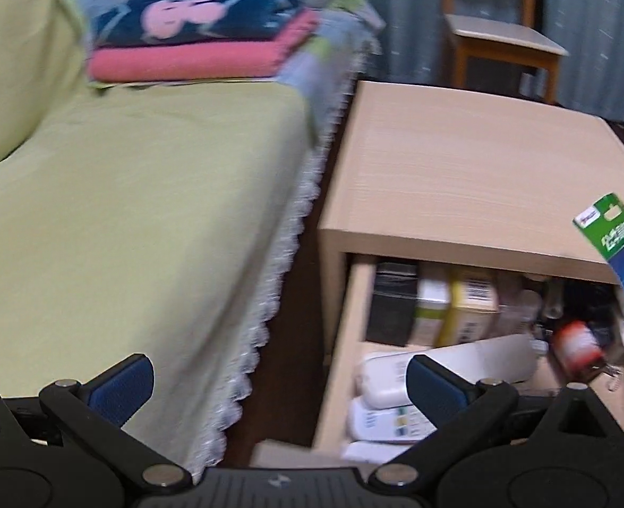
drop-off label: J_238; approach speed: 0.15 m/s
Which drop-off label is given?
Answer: The drop-off label is J_238.
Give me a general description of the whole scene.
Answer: A gripper is held in a room between a seat draped in pale green fabric with a lacy edge and a light table. The table's drawer is open and packed with small boxes, white items and other odds and ends. Folded pink and blue fabrics rest on the far end of the seat, and a chair stands in front of blue curtains at the back.
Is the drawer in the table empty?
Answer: No, the drawer is full of items.
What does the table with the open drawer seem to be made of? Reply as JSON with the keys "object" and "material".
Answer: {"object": "table", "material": "wood"}
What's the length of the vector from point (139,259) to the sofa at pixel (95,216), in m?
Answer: 0.113
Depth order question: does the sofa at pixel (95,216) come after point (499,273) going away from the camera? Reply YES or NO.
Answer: YES
